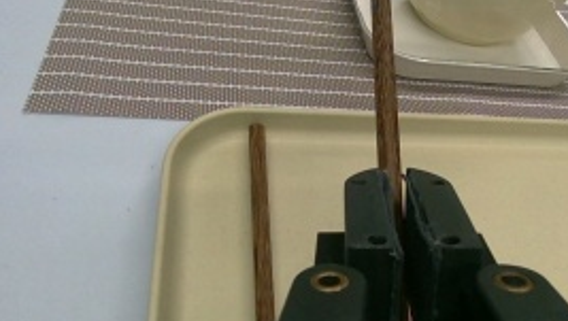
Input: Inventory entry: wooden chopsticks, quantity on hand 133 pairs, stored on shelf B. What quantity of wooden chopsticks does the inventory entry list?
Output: 133 pairs
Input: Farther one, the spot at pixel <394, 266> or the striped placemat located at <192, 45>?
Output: The striped placemat located at <192, 45>, it's more distant.
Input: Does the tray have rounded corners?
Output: Yes, it does
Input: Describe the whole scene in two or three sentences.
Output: A black gripper holds a brown wooden stick, like a chopstick, above a cream tray, and a similar stick lies in the tray. Behind the tray is a brownish-grey mat with pale stripes, with a white dish and a pale rounded bowl-like object on it. The table surface is pale blue.
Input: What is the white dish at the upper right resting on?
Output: A striped placemat
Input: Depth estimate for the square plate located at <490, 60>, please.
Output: Roughly 10.9 inches from the viewpoint.
